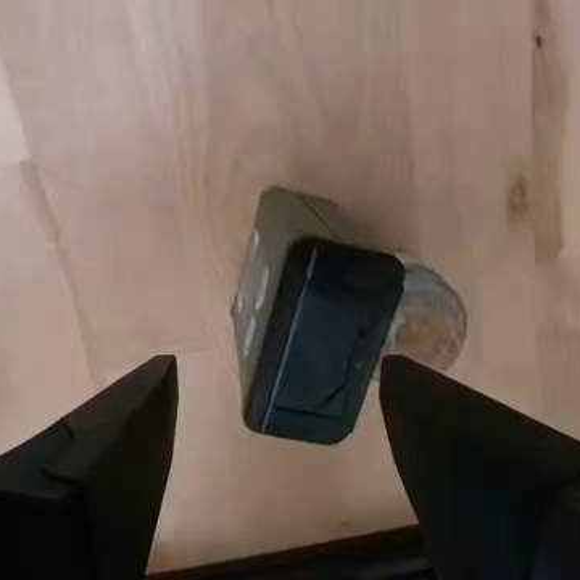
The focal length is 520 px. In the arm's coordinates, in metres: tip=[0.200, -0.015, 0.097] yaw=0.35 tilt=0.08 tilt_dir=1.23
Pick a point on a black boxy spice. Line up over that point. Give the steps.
Black boxy spice: at (314, 335)
Where the gripper would land: (265, 344)
Error right in the image: about 0.012 m
Error up in the image: about 0.003 m
Image right, in the arm's axes = (cos(yaw), sin(yaw)) = (cos(0.35), sin(0.35)) = (0.939, 0.343)
Image up, in the arm's axes = (-sin(yaw), cos(yaw)) = (-0.343, 0.939)
Move = error right * image right + error up * image up = 0.012 * (0.939, 0.343) + 0.003 * (-0.343, 0.939) = (0.010, 0.007) m
Target = tip + move = (0.200, -0.015) + (0.010, 0.007) = (0.210, -0.008) m
Distance to move = sqrt(0.010^2 + 0.007^2) = 0.012 m
Already lined up (within 0.02 m)? 0.012 < 0.02, so yes
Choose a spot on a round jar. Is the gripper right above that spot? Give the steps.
Round jar: at (430, 316)
Where the gripper would land: (265, 344)
Error right in the image: about 0.052 m
Error up in the image: about -0.002 m
Image right, in the arm's axes = (cos(yaw), sin(yaw)) = (cos(0.35), sin(0.35)) = (0.939, 0.343)
Image up, in the arm's axes = (-sin(yaw), cos(yaw)) = (-0.343, 0.939)
Move = error right * image right + error up * image up = 0.052 * (0.939, 0.343) + (-0.002) * (-0.343, 0.939) = (0.050, 0.016) m
Target = tip + move = (0.200, -0.015) + (0.050, 0.016) = (0.250, 0.001) m
Distance to move = sqrt(0.050^2 + 0.016^2) = 0.052 m
Lined up (within 0.02 m)? 0.052 >= 0.02, so no
